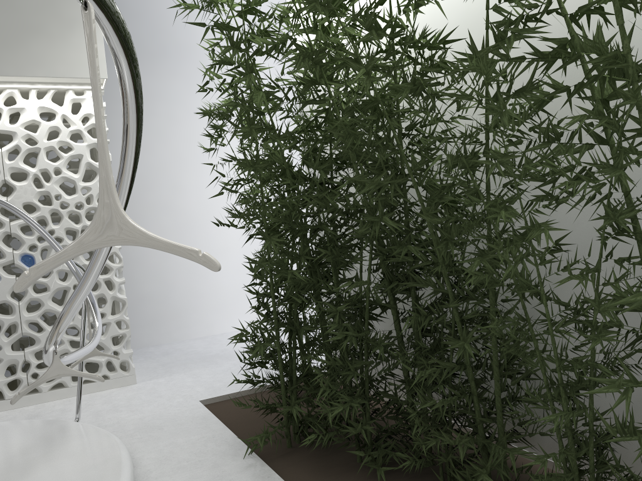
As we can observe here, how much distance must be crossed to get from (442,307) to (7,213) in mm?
5570

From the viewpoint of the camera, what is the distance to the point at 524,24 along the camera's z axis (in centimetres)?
232

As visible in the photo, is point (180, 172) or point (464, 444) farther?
point (180, 172)

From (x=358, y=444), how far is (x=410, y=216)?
1.43 m

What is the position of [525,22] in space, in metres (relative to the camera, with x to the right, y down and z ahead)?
(0.87, -0.92, 2.36)

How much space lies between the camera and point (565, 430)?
7.58ft

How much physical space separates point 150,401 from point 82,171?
95.8 inches

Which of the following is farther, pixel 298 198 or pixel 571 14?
pixel 298 198

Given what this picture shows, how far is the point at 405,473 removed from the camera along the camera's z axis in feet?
10.4

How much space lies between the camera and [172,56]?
27.6ft

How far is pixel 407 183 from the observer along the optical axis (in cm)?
398

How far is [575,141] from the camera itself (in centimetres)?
271

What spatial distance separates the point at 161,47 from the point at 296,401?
649 centimetres

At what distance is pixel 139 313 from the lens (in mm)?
8070

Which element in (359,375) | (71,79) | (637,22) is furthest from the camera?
(71,79)

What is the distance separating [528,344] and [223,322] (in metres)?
6.14

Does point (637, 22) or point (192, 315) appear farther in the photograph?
point (192, 315)

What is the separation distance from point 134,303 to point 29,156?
253 centimetres

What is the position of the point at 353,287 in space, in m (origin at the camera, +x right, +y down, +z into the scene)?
(0.18, 0.25, 3.02)

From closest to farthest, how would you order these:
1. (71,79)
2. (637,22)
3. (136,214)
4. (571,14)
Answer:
(571,14) < (637,22) < (71,79) < (136,214)

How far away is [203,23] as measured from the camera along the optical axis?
10.7 ft

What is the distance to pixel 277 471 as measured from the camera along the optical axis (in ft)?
11.2

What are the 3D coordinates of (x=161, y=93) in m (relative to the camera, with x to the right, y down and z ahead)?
(-2.39, -2.21, 8.32)
